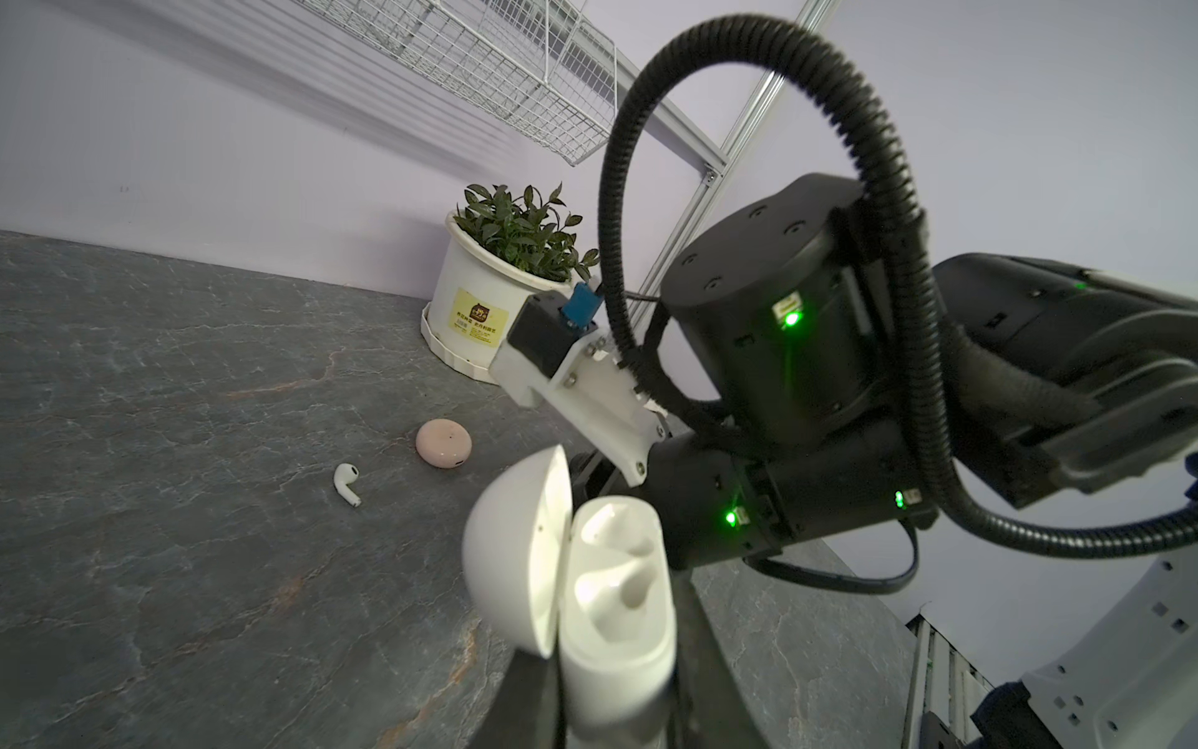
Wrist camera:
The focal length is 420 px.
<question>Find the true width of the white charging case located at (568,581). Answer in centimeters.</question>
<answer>3.0 centimeters</answer>
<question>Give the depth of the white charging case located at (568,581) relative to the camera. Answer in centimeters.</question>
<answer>6.9 centimeters</answer>
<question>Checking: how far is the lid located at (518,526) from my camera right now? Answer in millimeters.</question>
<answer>71 millimeters</answer>
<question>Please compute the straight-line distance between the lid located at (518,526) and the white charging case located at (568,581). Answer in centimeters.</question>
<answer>1.2 centimeters</answer>
